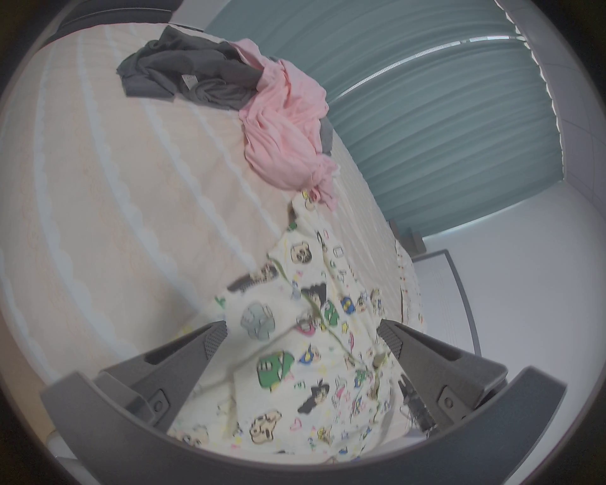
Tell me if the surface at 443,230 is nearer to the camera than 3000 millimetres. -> Yep.
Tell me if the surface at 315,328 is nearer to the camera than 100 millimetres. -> Nope.
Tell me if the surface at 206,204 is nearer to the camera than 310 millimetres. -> Yep.
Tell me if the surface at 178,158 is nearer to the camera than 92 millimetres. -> Nope.
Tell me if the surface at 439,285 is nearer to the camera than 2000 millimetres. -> Yep.
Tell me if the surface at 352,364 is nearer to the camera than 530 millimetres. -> Yep.
